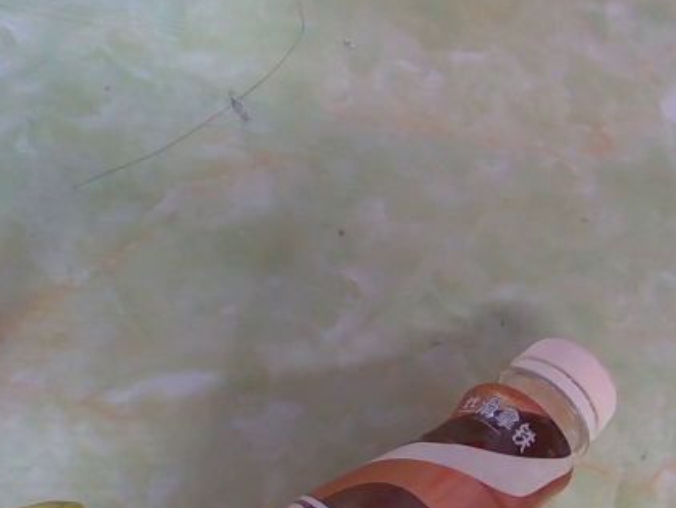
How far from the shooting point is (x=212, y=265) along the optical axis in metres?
0.190

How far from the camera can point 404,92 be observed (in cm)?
21.9

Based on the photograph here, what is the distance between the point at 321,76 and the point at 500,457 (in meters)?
0.134

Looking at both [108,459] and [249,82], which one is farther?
[249,82]

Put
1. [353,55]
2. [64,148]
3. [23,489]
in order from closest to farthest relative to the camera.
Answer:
[23,489] → [64,148] → [353,55]

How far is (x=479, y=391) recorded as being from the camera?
172 millimetres

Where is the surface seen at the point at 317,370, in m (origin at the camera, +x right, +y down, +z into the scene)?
(-0.006, 0.035, 0.188)

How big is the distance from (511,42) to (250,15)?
9.5 centimetres

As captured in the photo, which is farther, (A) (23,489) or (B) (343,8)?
(B) (343,8)

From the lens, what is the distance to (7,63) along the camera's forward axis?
19.4 cm

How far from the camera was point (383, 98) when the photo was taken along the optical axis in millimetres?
217

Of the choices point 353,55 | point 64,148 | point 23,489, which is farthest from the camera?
point 353,55

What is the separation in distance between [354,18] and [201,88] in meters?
0.060

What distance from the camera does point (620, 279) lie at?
218 mm

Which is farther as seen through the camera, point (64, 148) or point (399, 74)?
point (399, 74)

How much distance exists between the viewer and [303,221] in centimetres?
19.9

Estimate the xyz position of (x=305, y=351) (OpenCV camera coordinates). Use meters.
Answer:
(-0.010, 0.029, 0.189)

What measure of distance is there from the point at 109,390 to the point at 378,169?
0.106m

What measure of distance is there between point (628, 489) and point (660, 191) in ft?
0.367

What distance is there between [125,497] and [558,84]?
0.201 metres

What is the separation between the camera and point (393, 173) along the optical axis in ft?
0.690

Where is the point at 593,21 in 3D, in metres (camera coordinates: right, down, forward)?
(0.101, -0.091, 0.246)

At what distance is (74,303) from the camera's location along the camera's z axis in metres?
0.180
